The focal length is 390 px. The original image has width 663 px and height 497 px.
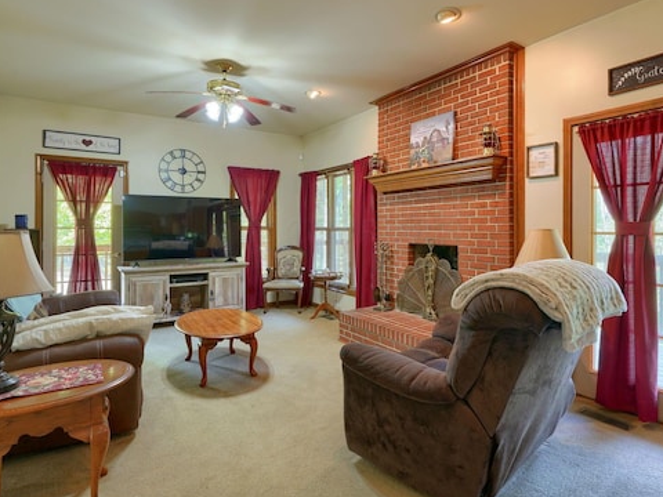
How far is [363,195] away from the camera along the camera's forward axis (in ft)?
15.8

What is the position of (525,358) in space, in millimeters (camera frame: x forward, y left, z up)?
(1429, -741, -416)

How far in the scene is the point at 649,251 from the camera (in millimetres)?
2276

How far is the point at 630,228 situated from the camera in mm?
2317

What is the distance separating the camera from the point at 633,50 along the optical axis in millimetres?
2319

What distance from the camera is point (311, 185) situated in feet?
19.8

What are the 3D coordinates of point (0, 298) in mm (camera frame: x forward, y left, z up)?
(1739, 1318, -197)

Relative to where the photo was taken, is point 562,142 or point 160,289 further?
point 160,289

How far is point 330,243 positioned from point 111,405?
12.4 ft

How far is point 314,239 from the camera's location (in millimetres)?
6098

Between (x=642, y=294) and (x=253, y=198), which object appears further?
(x=253, y=198)

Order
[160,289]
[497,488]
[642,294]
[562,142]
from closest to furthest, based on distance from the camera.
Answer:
[497,488], [642,294], [562,142], [160,289]

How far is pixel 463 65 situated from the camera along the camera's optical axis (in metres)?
3.33

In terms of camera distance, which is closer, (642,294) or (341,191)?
(642,294)

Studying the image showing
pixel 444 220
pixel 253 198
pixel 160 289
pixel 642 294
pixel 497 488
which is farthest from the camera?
pixel 253 198

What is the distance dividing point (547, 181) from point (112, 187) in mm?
5065

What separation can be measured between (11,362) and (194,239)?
3265mm

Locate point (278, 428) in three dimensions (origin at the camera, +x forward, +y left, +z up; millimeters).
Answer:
(2529, 314, -1115)

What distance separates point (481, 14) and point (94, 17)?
107 inches

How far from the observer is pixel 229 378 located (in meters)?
3.34

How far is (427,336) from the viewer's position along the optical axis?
3.21m

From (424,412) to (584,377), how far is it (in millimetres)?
1749

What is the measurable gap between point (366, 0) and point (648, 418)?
3.23 m
